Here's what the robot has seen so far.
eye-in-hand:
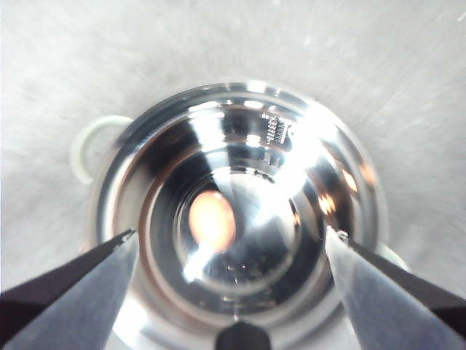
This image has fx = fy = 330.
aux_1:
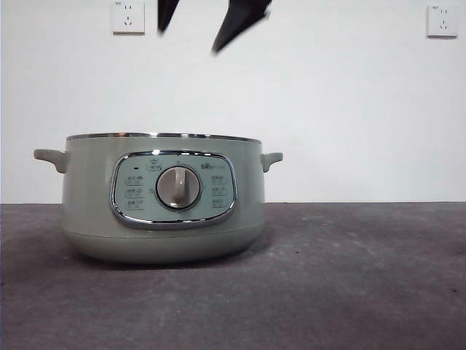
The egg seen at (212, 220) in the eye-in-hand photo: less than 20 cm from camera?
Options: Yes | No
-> No
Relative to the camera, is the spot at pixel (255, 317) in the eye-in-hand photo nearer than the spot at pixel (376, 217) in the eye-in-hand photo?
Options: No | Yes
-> No
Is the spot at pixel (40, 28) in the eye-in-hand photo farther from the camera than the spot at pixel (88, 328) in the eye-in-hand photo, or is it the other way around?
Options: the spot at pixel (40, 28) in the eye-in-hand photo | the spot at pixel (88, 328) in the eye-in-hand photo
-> the spot at pixel (40, 28) in the eye-in-hand photo
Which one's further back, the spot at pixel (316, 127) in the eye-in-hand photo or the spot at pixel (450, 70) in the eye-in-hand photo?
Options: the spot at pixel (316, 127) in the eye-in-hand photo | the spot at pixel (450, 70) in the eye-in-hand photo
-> the spot at pixel (450, 70) in the eye-in-hand photo
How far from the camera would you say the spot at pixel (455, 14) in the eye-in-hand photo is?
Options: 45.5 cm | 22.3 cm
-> 45.5 cm
